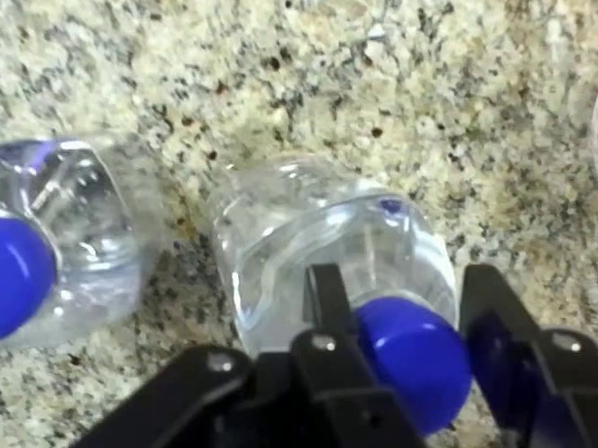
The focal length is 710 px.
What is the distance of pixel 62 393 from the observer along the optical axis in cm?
35.7

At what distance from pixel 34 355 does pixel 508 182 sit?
254mm

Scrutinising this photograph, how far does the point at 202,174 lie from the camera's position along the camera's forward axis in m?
0.35

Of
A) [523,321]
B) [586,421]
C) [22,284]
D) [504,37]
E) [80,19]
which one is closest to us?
[586,421]

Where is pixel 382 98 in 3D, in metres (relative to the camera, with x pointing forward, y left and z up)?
(0.351, -0.041, 0.061)

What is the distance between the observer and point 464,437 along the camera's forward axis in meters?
0.38

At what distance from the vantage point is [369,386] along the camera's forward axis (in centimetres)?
11.1

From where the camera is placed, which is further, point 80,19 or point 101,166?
point 80,19

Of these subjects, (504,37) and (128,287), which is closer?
(128,287)

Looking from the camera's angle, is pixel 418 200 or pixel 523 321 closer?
pixel 523 321

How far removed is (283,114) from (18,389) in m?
0.19

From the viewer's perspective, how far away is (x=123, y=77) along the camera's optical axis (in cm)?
33.7

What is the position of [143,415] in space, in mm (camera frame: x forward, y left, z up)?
(104, 23, -28)

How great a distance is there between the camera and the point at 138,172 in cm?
30.2

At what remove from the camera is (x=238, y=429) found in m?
0.12

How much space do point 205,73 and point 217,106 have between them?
0.054 ft

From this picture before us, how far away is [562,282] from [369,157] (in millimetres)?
122

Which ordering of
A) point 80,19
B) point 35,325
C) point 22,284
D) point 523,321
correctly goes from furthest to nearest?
1. point 80,19
2. point 35,325
3. point 22,284
4. point 523,321

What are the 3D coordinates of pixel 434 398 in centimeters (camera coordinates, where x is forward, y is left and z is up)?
(15.6, -3.0, -3.8)

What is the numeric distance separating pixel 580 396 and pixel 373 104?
0.26 m

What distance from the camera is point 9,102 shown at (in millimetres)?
334

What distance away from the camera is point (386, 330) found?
156 mm

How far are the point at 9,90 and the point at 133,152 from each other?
0.07m
